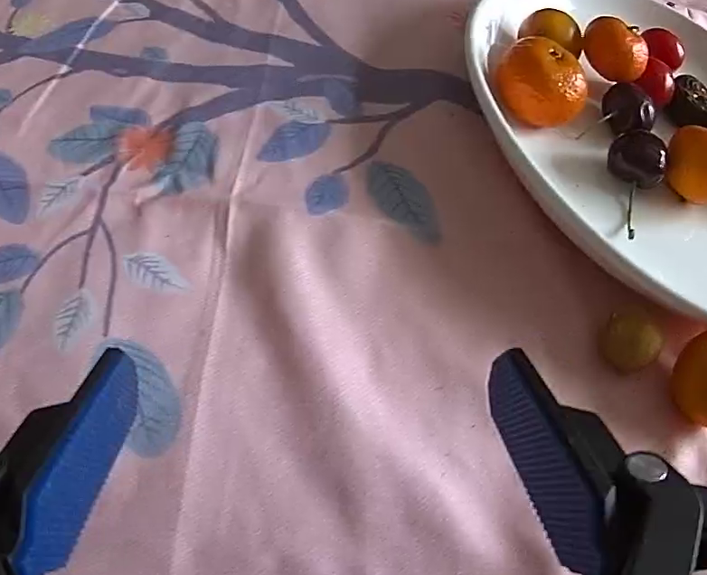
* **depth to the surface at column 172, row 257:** 19.2 cm
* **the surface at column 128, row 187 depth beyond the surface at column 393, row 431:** 3.0 cm
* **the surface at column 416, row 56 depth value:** 26.9 cm
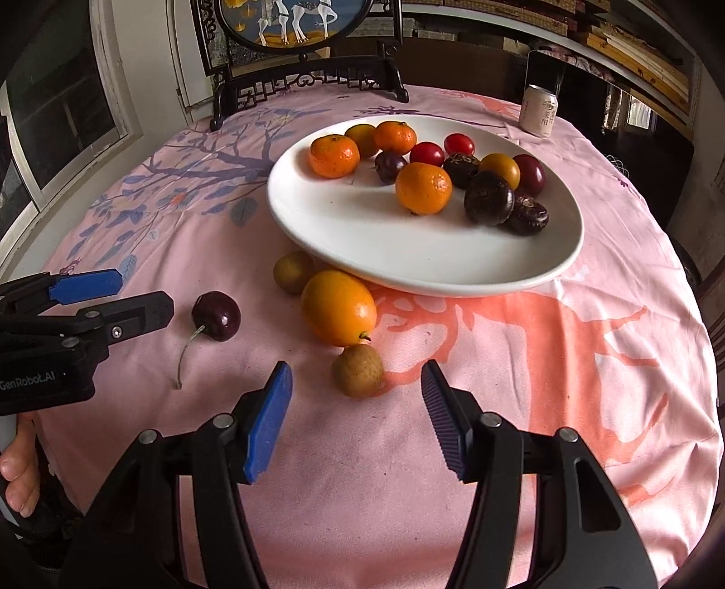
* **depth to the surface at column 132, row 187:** 31.2 cm
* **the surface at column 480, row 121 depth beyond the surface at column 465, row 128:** 10.1 cm
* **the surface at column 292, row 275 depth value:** 15.5 cm
